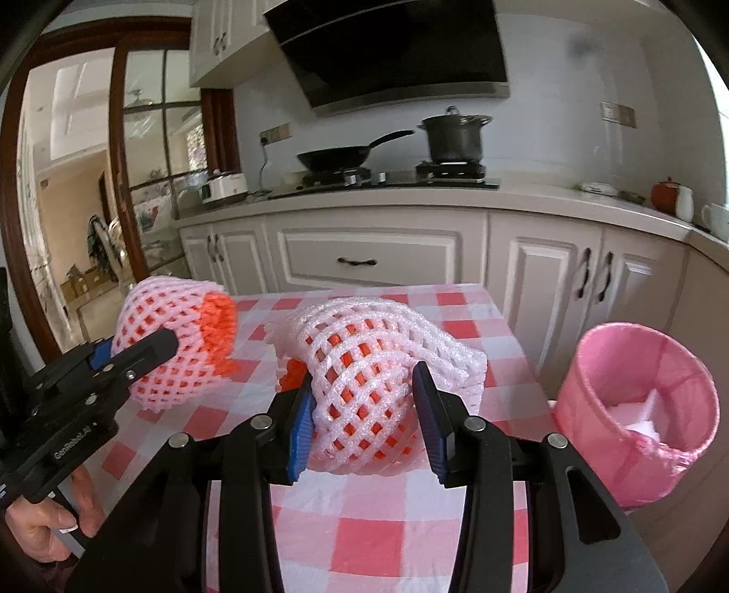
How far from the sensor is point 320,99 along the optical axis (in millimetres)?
1050

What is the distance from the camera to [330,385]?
0.339 ft

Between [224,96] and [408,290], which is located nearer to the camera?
[408,290]

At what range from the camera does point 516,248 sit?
1.972 feet

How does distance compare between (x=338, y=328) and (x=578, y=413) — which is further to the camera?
(x=578, y=413)

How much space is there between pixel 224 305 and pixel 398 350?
0.401 ft

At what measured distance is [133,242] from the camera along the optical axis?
112.4 cm

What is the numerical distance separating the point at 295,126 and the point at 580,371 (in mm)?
1633

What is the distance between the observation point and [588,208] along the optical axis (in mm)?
451

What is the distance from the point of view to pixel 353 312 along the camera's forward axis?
12.2 cm

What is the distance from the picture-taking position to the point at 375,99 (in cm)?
99.1

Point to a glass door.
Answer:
(149,148)

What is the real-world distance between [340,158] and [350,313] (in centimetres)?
96.8

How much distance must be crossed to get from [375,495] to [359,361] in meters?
0.19

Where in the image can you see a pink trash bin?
(638, 410)

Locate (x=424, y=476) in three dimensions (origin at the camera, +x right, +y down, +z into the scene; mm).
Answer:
(55, 168, 227)

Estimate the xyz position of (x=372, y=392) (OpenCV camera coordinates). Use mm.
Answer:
(2, 35, 105)

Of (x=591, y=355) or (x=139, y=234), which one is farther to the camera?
(x=139, y=234)

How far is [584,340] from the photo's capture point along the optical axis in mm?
263
